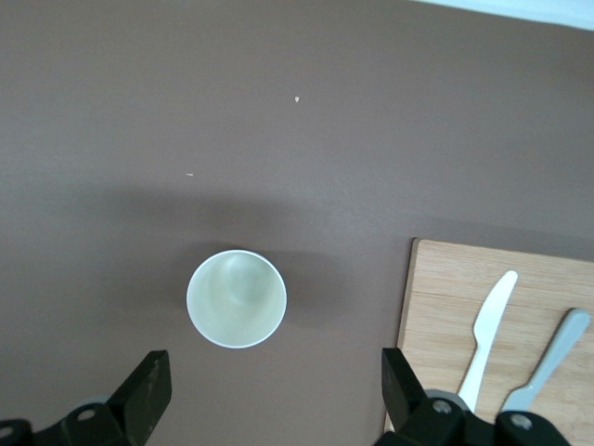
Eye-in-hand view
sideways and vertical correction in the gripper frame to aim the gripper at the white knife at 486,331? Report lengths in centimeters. right by 19.7 cm, down by 6.6 cm
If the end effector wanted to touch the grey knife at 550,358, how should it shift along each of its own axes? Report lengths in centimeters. right by 26.2 cm, down by 9.4 cm, forward by 17.7 cm
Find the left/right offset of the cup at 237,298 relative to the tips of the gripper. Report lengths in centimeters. left by 4.8 cm
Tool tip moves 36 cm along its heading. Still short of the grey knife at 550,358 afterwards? no
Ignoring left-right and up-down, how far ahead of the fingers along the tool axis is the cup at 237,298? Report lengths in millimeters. about 188 mm
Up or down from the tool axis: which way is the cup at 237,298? down
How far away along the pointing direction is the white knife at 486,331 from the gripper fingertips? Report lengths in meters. about 0.178 m
